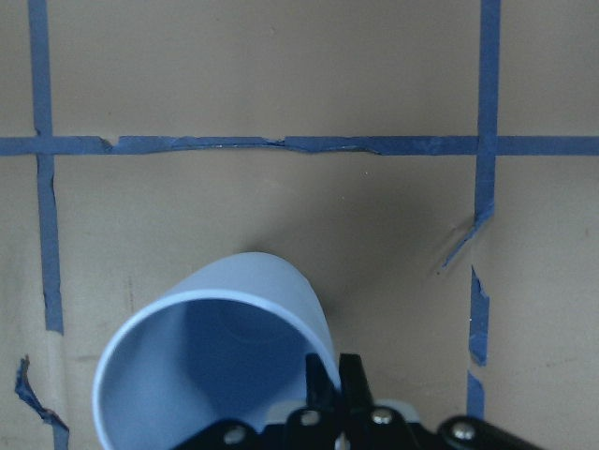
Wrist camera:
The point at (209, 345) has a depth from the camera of 21.5 centimeters.
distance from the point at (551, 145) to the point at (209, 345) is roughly 20.2 centimeters
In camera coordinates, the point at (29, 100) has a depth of 23.0 centimeters.
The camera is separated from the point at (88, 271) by 23.8 centimeters.
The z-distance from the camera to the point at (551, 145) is 22.3 centimeters.
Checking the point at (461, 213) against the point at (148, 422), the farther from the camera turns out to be the point at (461, 213).
